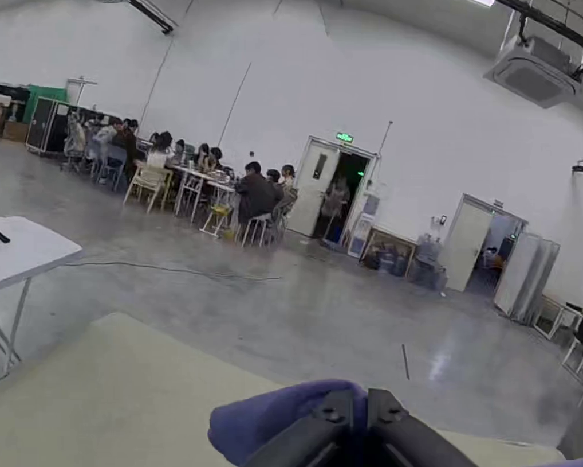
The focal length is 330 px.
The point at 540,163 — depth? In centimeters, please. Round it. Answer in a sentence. From where the picture was taken, the point at 540,163 is about 581 centimeters away.
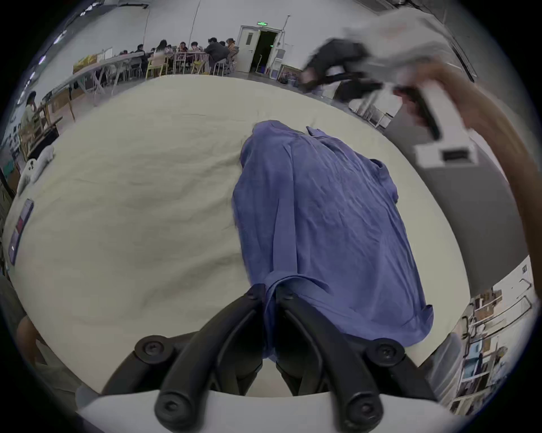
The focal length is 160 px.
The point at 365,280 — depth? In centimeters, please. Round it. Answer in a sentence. From where the picture was taken, the point at 365,280 is about 19 centimeters away.
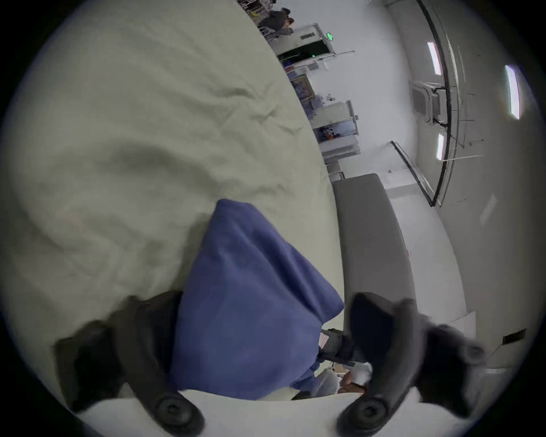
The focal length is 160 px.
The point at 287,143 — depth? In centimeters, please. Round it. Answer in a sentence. From where the picture was taken, the point at 287,143 is about 36 centimeters away.
